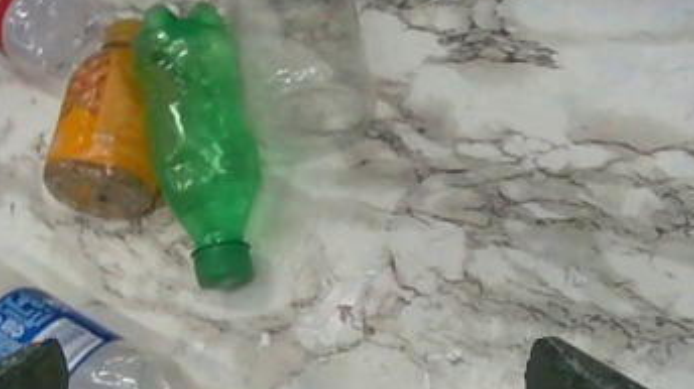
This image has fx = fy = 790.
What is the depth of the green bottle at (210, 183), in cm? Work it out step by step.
Real size ≈ 15.6 cm
Edges: (175, 15), (232, 287)
Size in the image = sqrt((232 - 175)^2 + (287 - 15)^2) = 278 px
Distance = focal length * real size / size in the image = 790 * 15.6 / 278 = 44.3 cm
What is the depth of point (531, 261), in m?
0.381
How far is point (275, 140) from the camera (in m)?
0.426
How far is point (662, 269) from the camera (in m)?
0.357
